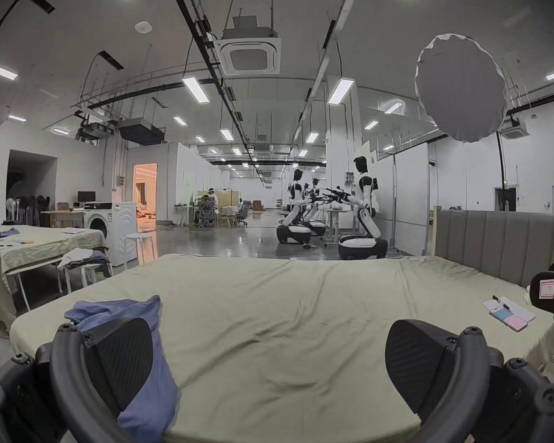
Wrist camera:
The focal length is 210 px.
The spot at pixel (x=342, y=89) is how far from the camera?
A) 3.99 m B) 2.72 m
A)
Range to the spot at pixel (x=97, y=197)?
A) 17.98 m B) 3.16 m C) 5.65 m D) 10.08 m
C)
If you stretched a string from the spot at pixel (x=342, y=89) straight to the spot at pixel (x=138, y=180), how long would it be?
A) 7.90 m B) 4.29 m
A)
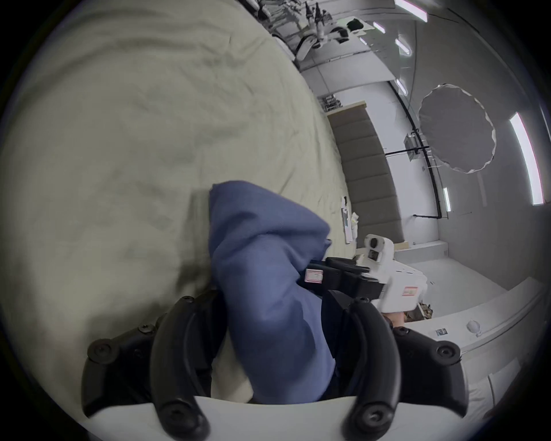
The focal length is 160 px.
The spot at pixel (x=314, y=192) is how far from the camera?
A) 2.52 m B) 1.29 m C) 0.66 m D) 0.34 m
D)
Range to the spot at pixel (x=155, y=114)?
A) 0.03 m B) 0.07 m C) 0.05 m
B)
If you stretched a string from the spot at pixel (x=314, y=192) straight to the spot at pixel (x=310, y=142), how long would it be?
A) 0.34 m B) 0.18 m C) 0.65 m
B)
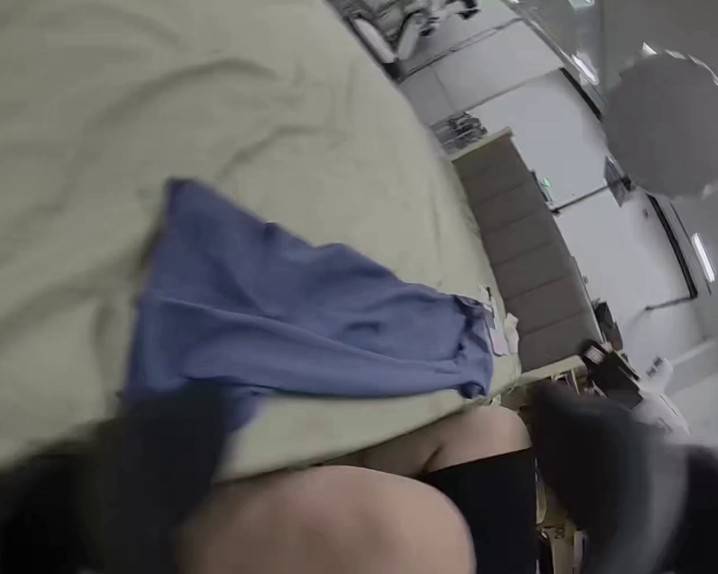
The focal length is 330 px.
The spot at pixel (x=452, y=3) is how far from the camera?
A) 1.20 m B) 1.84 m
B)
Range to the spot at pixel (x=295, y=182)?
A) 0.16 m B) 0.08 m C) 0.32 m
C)
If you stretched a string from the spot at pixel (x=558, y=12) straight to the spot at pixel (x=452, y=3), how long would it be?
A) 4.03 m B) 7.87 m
B)
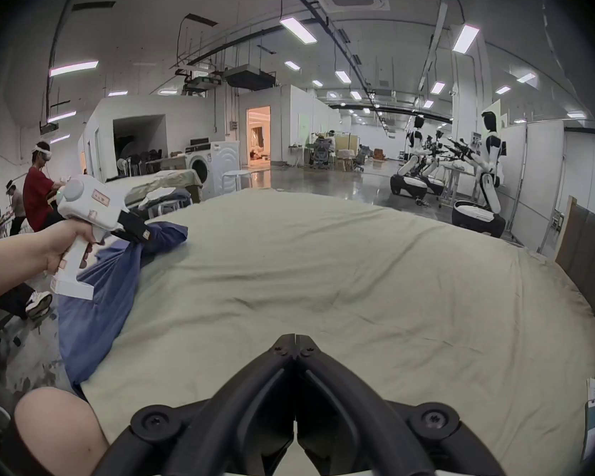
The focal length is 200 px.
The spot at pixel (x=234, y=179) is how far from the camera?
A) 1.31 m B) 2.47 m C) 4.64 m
B)
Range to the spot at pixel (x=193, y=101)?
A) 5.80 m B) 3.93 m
A)
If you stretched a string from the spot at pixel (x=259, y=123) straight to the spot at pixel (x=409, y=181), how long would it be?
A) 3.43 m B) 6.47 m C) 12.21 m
B)
